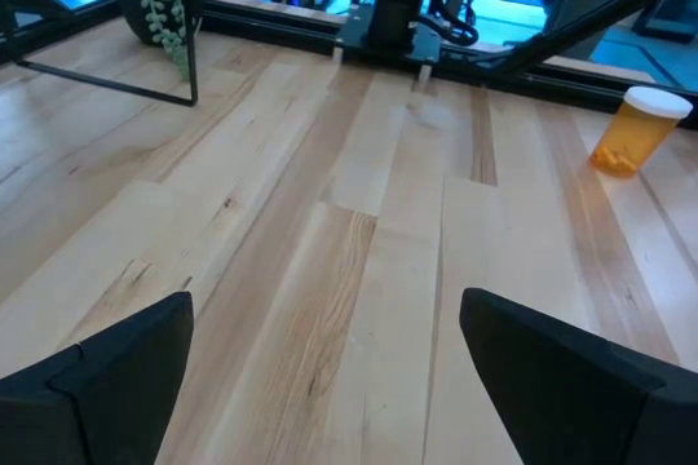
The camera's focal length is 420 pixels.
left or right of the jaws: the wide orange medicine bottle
right
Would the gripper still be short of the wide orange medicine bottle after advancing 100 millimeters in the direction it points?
yes
